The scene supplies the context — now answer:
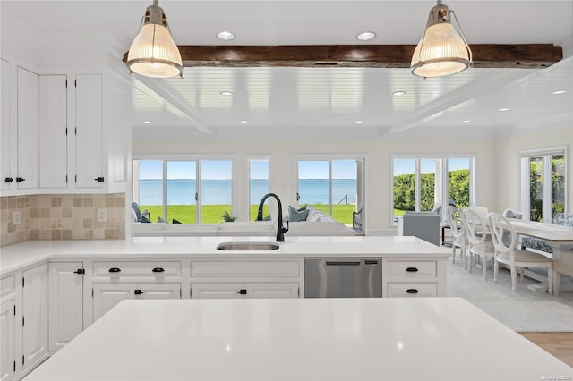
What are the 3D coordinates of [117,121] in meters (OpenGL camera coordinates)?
(-1.45, 0.60, -3.08)

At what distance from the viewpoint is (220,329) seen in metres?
1.09

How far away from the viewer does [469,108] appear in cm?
574

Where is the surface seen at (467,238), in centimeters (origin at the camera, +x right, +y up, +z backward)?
(277, -73, -546)

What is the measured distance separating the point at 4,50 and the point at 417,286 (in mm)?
3425

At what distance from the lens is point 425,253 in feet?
8.60

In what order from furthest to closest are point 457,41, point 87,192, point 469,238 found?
point 469,238, point 87,192, point 457,41

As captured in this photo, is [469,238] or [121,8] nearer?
[121,8]

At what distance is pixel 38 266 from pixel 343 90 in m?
3.78

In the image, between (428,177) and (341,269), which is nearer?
(341,269)

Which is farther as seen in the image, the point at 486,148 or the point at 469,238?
the point at 486,148

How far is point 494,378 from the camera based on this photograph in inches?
32.6

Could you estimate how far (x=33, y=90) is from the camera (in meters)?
2.81

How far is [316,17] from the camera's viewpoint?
2.62m

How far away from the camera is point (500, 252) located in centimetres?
475

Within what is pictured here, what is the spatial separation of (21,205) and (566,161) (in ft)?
26.5

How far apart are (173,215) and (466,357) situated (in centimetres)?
833

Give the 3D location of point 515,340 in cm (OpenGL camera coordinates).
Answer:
(66, -43, -103)

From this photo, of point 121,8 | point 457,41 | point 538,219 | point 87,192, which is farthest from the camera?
point 538,219

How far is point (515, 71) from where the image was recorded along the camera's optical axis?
148 inches

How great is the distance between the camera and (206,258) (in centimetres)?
261

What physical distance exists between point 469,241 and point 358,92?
277cm

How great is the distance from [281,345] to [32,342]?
2.31m
